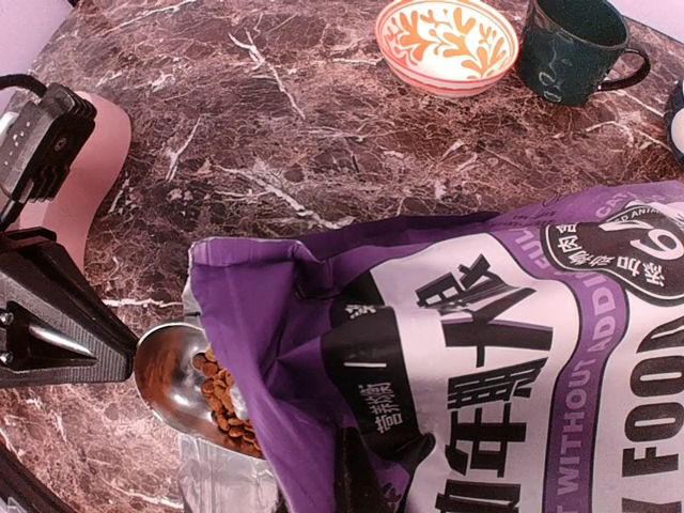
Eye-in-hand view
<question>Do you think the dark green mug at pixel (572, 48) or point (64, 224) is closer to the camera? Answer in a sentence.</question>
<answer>Between point (64, 224) and the dark green mug at pixel (572, 48), the nearer to the camera turns out to be the dark green mug at pixel (572, 48).</answer>
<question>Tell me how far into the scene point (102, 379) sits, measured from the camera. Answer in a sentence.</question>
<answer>The scene depth at point (102, 379) is 14.0 centimetres.</answer>
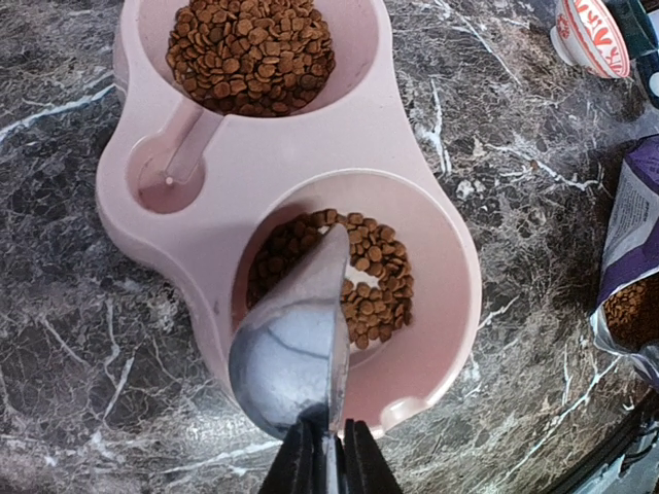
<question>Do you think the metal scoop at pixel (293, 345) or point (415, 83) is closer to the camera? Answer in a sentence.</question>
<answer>Between point (415, 83) and the metal scoop at pixel (293, 345), the nearer to the camera turns out to be the metal scoop at pixel (293, 345).</answer>
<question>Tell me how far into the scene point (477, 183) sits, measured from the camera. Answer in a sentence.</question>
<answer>The scene depth at point (477, 183) is 23.8 centimetres.</answer>
